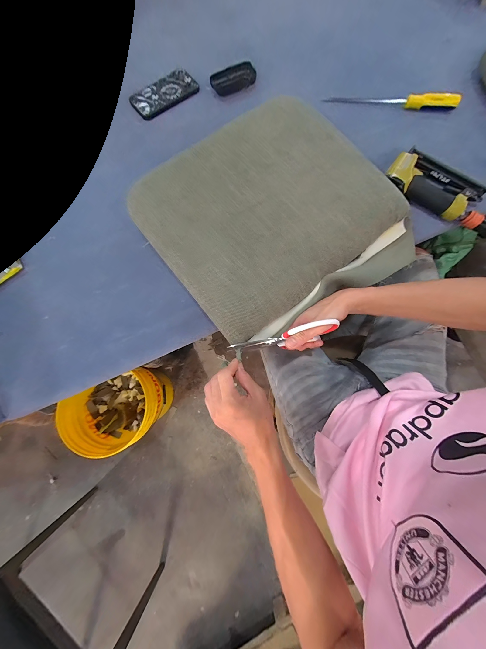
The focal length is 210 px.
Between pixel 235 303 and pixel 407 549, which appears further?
pixel 235 303

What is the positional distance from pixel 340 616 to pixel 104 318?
550 mm

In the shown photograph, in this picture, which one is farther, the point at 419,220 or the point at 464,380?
the point at 464,380

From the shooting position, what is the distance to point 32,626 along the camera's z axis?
0.57 m

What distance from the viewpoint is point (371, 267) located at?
413 millimetres

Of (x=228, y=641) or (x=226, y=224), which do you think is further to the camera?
(x=228, y=641)

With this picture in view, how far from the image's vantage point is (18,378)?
38.7cm

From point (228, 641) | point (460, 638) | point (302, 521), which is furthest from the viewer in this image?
point (228, 641)

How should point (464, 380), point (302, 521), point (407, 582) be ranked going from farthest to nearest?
point (464, 380), point (302, 521), point (407, 582)

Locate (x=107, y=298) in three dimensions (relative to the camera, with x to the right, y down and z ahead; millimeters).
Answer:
(-269, -52, 417)

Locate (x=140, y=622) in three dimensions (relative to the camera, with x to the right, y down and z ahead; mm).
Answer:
(-433, 1262, 894)

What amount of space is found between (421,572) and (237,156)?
59.7 centimetres

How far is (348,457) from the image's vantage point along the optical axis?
333 mm

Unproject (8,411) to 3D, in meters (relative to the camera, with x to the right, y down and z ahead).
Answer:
(-0.420, 0.156, 0.377)

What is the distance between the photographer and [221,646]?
86.4cm

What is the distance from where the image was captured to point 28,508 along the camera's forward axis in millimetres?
942

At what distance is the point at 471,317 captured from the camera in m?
0.32

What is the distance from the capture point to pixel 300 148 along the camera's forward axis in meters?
0.41

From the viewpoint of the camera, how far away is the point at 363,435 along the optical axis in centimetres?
35.0

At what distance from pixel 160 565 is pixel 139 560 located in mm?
90

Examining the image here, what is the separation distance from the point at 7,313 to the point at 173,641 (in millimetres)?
1448

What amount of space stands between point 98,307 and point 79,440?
63.3 centimetres

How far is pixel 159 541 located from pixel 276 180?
1420 millimetres
